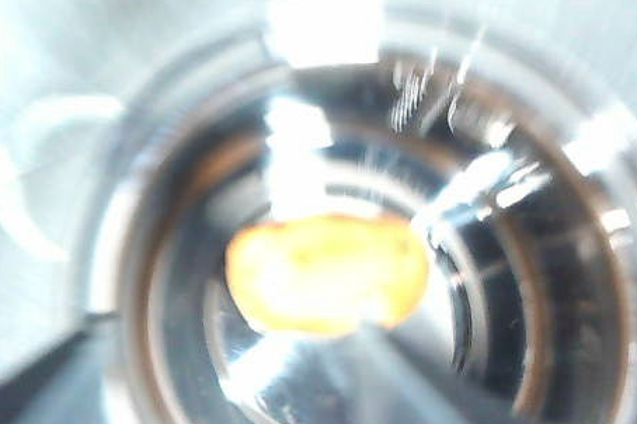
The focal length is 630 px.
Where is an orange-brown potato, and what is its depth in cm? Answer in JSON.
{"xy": [317, 275], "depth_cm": 26.3}
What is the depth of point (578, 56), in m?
0.40
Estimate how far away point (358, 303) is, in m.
0.26
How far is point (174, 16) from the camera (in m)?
0.41
